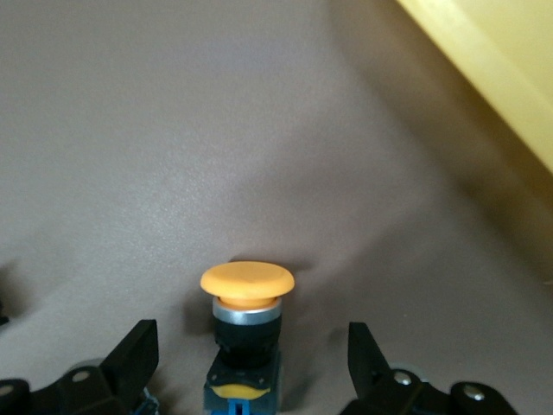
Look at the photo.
Determine the distance from the surface at 454,335 to the surface at 472,215.
5.7 centimetres
Distance from the surface at 457,226 to the surface at 508,193?
2.6 centimetres
Distance of the surface at 457,226 from the lens?
15.1 centimetres
How far is the surface at 454,335 from where the picture was taken?
15.5 centimetres
Figure out whether the surface at 134,328 or the surface at 51,216 is nearer the camera.
the surface at 134,328
Check whether the distance from the camera to the surface at 508,193 is below 20 centimetres. Write 1 for yes and 0 for no.
1
